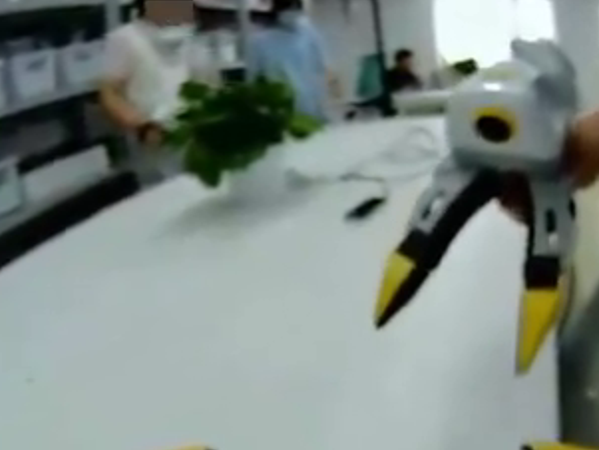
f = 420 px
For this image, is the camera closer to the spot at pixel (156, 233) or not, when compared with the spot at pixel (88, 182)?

Yes.

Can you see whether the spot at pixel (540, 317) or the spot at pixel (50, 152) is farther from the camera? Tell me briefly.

The spot at pixel (50, 152), I'd say.

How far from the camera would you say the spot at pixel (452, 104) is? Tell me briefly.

Around 23.6 cm.

